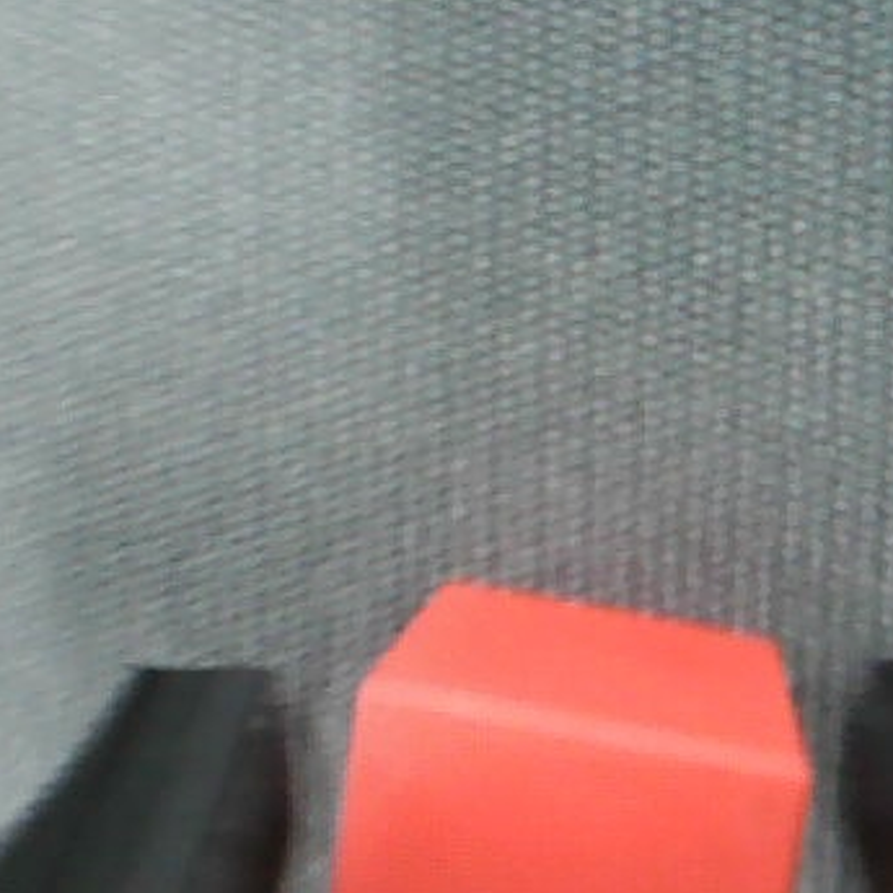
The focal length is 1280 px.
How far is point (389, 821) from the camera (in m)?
0.096
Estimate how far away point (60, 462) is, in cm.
12.9
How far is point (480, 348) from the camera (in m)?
0.125
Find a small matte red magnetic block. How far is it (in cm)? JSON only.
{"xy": [573, 811], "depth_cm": 9.4}
